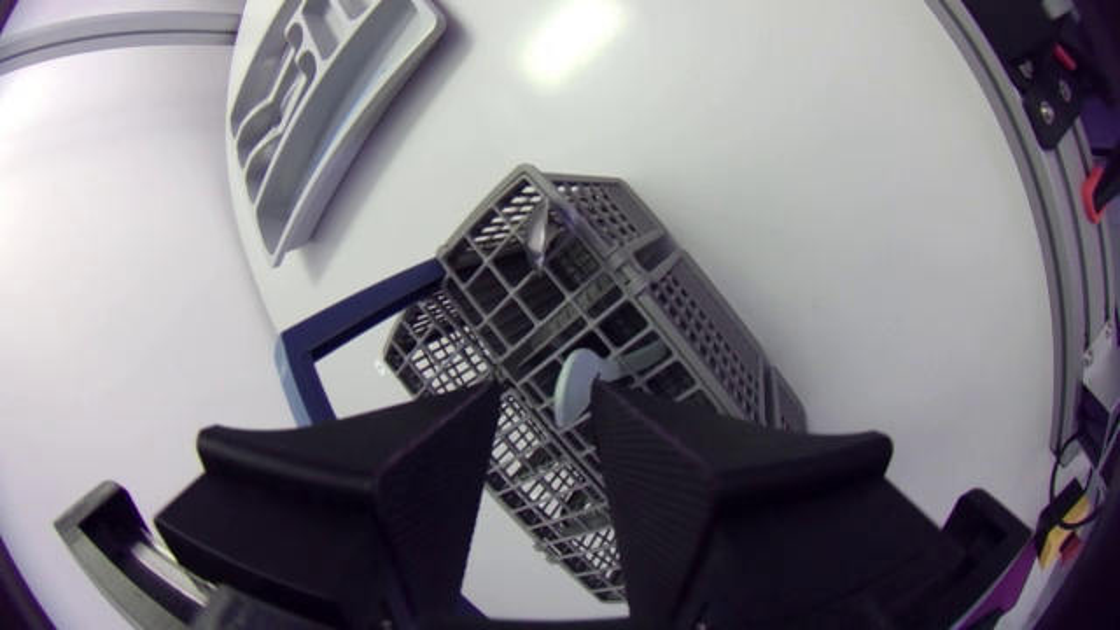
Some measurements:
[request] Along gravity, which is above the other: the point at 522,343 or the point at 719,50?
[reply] the point at 522,343
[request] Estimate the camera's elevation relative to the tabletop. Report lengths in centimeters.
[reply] about 25 cm
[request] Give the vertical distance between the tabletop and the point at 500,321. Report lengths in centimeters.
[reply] about 12 cm
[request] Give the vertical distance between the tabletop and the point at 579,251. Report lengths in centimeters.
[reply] about 12 cm
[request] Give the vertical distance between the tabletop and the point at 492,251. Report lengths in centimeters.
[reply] about 12 cm
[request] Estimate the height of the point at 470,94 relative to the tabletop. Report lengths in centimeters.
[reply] about 0 cm
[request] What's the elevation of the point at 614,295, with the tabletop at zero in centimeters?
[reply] about 12 cm
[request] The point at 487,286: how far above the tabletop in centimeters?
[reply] about 11 cm
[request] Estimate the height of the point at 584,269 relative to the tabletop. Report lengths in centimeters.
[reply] about 12 cm
